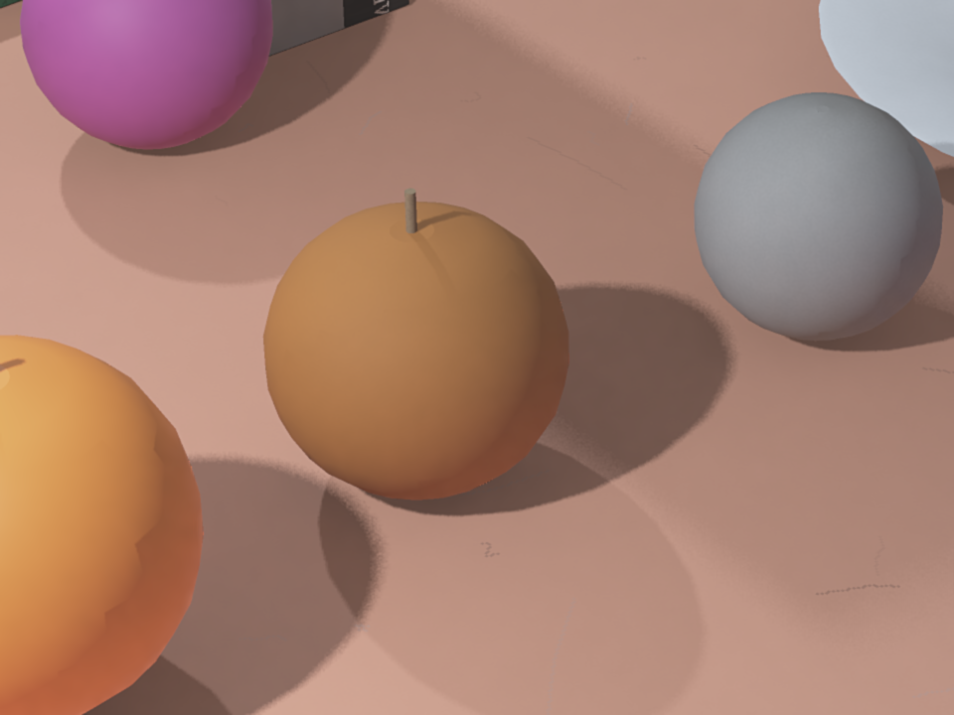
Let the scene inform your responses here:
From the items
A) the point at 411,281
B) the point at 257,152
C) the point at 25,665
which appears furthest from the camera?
the point at 257,152

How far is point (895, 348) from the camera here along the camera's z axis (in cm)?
79.1

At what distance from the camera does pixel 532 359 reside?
0.716m

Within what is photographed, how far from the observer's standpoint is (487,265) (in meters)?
0.716

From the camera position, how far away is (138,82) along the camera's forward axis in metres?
0.839

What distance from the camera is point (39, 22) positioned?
2.773ft

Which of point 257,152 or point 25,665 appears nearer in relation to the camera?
point 25,665

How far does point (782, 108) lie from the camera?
0.772 meters

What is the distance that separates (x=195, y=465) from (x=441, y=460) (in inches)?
2.83

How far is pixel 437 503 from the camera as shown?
2.439 feet

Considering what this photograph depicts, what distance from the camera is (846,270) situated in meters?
0.759

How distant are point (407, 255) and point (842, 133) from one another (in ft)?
0.379

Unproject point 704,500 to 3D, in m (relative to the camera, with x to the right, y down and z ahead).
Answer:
(0.052, 0.032, 0.742)

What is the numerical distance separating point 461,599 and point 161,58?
19.4 centimetres

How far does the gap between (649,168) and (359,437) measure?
0.591 feet

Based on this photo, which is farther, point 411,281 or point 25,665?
point 411,281

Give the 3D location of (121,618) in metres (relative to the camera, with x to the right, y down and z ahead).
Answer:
(-0.070, 0.052, 0.648)

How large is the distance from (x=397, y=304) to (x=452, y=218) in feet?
0.100

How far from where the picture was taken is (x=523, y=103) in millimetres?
894

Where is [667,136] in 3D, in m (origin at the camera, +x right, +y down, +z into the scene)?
(0.051, -0.059, 0.877)

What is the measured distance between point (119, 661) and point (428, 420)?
94 mm

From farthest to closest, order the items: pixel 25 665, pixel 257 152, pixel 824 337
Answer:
pixel 257 152
pixel 824 337
pixel 25 665
